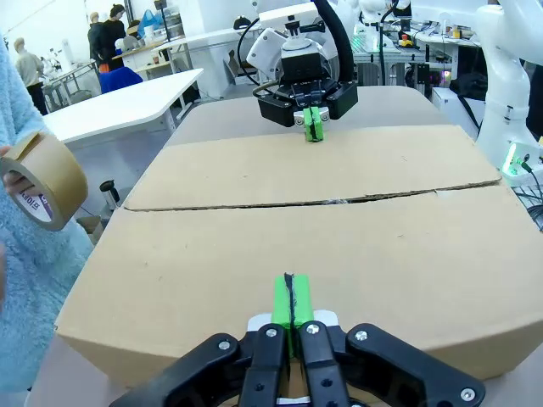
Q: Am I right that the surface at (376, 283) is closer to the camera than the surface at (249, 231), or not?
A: Yes
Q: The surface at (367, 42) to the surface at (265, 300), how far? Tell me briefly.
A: It comes to 221.0 centimeters.
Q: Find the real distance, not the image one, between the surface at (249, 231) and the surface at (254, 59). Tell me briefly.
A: Just about 29.0 centimeters.
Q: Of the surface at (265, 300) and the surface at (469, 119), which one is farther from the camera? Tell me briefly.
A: Probably the surface at (469, 119).
